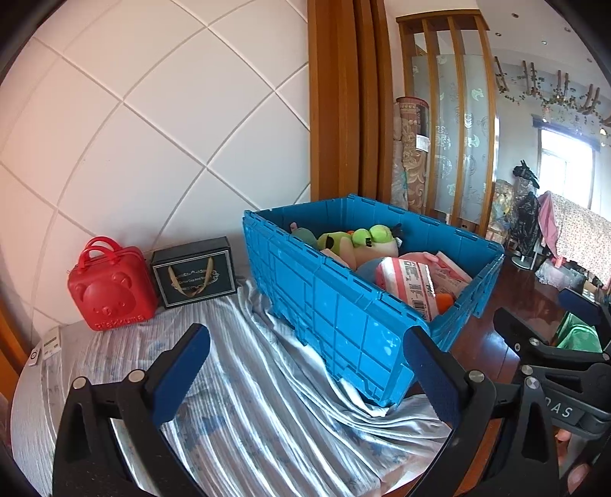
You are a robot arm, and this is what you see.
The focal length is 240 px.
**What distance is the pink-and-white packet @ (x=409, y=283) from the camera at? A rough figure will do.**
Roughly 32 cm.

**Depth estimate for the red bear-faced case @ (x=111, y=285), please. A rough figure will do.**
Its depth is about 51 cm.

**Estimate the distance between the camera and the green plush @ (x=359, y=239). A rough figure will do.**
Its depth is about 56 cm.

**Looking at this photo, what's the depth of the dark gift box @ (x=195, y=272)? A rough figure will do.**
Roughly 71 cm from the viewpoint.

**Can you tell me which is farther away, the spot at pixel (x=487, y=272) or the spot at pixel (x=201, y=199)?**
The spot at pixel (x=201, y=199) is the farther one.

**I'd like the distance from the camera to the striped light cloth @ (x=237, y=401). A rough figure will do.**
Around 43 cm.

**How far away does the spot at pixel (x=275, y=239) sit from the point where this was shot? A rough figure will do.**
I'd estimate 49 cm.

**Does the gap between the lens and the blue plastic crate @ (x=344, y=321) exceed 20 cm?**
Yes.

